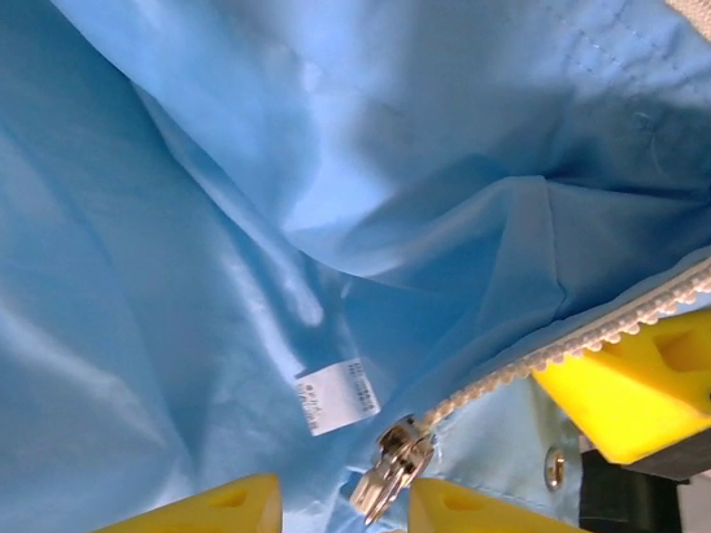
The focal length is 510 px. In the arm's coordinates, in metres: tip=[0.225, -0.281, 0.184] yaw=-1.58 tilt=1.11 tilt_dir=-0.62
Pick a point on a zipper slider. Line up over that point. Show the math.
Zipper slider: at (389, 468)
Spot straight below the gripper: (31, 504)
Error right in the image ≈ 0.012 m
Error up in the image ≈ 0.006 m
Image right, in the arm's axes = (cos(yaw), sin(yaw)) = (cos(-1.58), sin(-1.58)) = (-0.009, -1.000)
Image up, in the arm's axes = (-sin(yaw), cos(yaw)) = (1.000, -0.009)
Move = error right * image right + error up * image up = 0.012 * (-0.009, -1.000) + 0.006 * (1.000, -0.009) = (0.006, -0.012) m
Target = tip + move = (0.225, -0.281) + (0.006, -0.012) = (0.231, -0.293) m
Distance to move = sqrt(0.006^2 + (-0.012)^2) = 0.013 m
Lined up already (within 0.02 m)? 0.013 < 0.02, so yes
